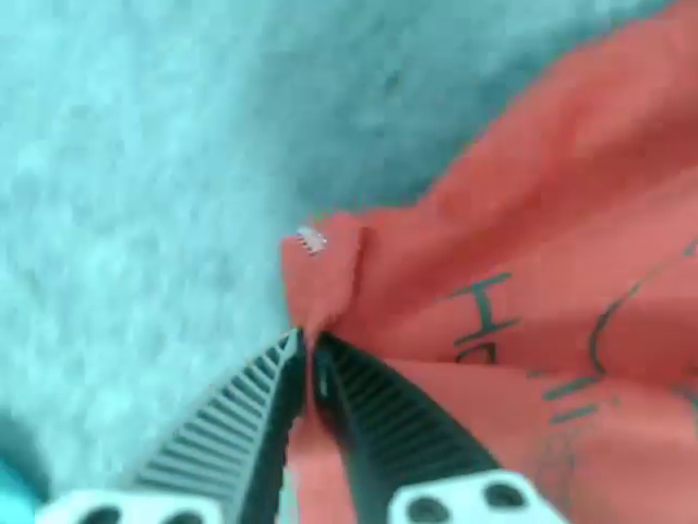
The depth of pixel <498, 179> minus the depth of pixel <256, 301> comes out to -3.3 centimetres.
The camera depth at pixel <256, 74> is 14.3 centimetres.
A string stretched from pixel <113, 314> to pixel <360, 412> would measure 10.8 centimetres.
